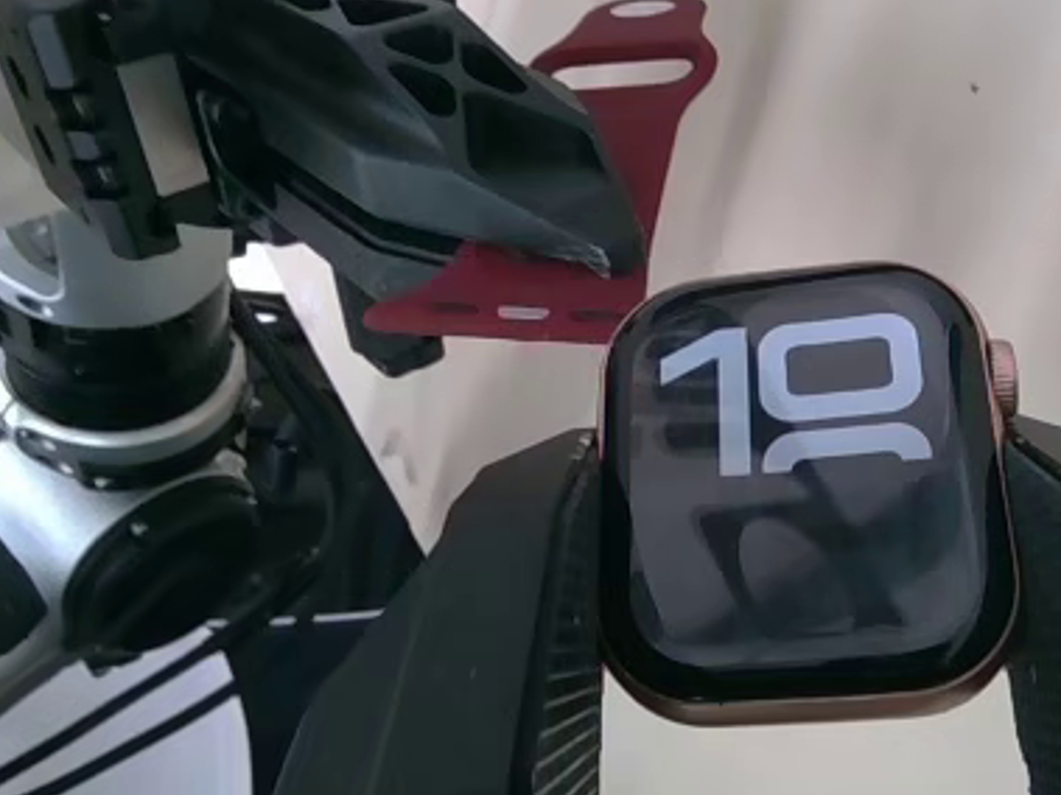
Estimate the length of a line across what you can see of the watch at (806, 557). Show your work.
Physical size ≈ 3.8 cm
Edge pixels: (789, 271), (817, 721)
Apparent size = √((817 − 789)² + (721 − 271)²) = 451 px
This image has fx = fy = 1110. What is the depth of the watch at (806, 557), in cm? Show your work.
Depth = focal length × physical size ÷ apparent size = 1110 × 3.8 ÷ 451 = 9.4 cm
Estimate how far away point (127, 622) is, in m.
0.315
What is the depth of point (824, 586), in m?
0.085
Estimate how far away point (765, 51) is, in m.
0.244
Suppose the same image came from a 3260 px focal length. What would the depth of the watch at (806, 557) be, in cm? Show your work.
Depth = focal length × physical size ÷ apparent size = 3260 × 3.8 ÷ 451 = 27.5 cm
